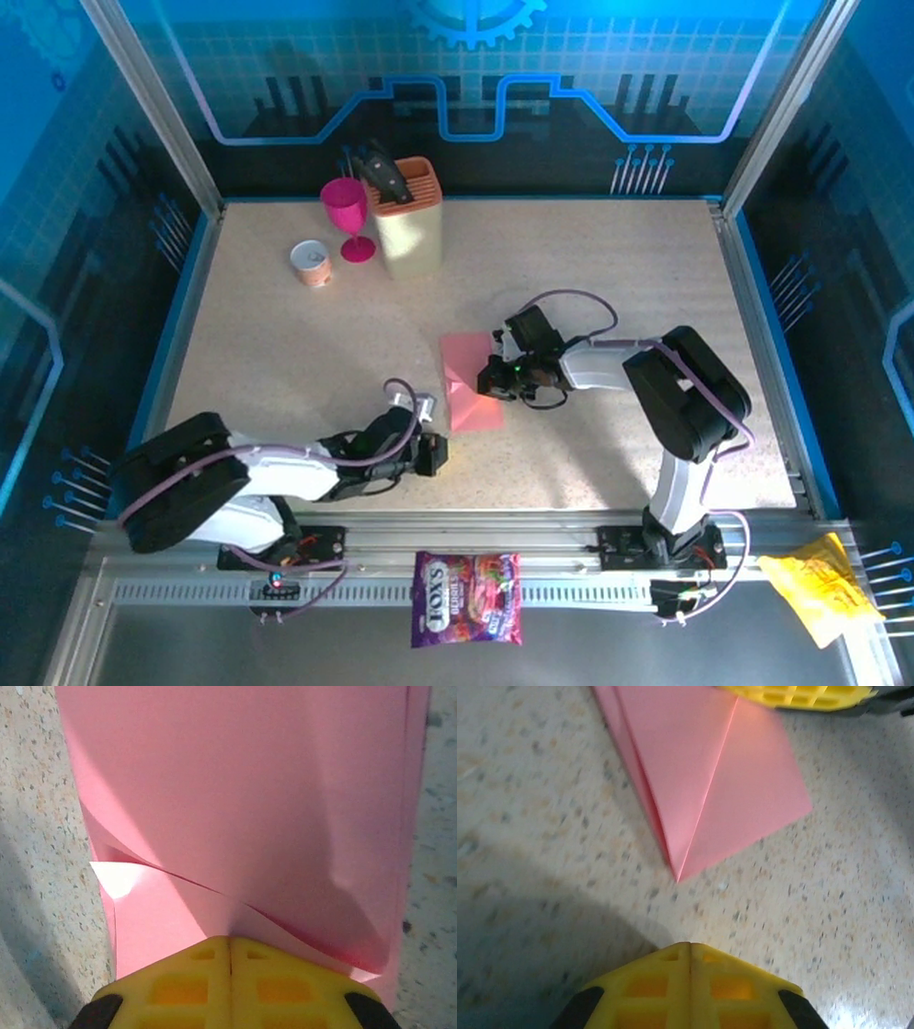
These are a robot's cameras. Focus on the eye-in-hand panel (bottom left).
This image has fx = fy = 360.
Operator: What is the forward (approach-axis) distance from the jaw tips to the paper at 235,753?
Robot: About 1.0 centimeters
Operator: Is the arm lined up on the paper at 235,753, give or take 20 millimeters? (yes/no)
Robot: No
